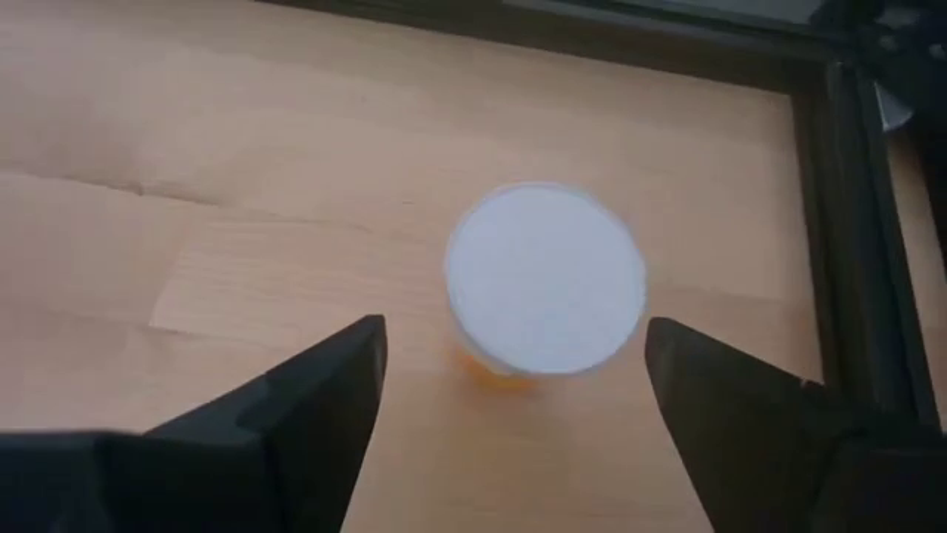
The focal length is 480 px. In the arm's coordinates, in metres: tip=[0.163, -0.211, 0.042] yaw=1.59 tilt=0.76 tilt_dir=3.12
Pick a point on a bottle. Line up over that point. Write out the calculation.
Bottle: pixel (546, 279)
Spot straight below the gripper: (520, 349)
Error right in the picture ≈ 0.006 m
Error up in the picture ≈ 0.016 m
Picture right, in the arm's axes = (cos(yaw), sin(yaw)) = (cos(1.59), sin(1.59)) = (-0.019, 1.000)
Picture up, in the arm's axes = (-sin(yaw), cos(yaw)) = (-1.000, -0.019)
Move = error right · picture right + error up · picture up = 0.006 · (-0.019, 1.000) + 0.016 · (-1.000, -0.019) = (-0.016, 0.006) m
Target = tip + move = (0.163, -0.211) + (-0.016, 0.006) = (0.147, -0.205) m
Distance to move = √((-0.016)² + 0.006²) = 0.017 m
Lined up before moving (within 0.02 m)? 0.017 < 0.02, so yes
